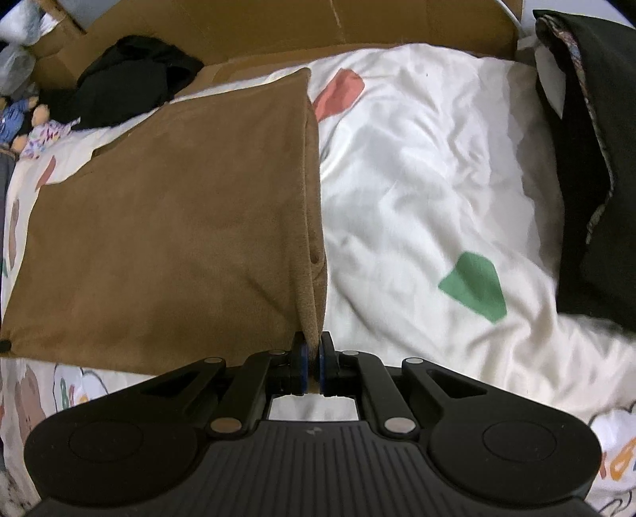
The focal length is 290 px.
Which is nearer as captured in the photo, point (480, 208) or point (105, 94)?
point (480, 208)

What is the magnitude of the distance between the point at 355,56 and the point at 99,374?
1.523 feet

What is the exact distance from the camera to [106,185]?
0.765 ft

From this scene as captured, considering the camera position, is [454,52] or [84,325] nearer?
[84,325]

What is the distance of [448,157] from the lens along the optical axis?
0.723 ft

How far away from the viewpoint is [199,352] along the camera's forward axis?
0.166 meters

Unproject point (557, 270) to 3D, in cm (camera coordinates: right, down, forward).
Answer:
(17.4, -0.1, 16.0)

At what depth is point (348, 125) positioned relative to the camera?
25.1 centimetres

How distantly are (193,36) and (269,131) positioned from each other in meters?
0.380

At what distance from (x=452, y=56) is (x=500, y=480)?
343 mm

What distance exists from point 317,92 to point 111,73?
0.417 m

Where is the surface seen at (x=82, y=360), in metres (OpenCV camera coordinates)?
(-0.192, 0.073, 0.182)

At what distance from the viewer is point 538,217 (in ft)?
0.589

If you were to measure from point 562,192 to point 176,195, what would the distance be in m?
0.307

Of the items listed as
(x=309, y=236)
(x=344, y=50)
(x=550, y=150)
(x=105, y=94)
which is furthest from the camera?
(x=105, y=94)

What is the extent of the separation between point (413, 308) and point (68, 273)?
0.299m

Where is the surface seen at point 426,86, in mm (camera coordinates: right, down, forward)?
(107, -177, 230)

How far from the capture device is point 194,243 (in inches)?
7.38

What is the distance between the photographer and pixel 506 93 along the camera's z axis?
0.209m

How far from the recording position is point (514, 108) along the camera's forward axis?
204 mm

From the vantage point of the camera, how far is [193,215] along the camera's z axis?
19.6cm

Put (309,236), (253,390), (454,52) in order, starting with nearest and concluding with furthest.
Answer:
(253,390)
(309,236)
(454,52)

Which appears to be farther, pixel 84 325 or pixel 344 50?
pixel 344 50
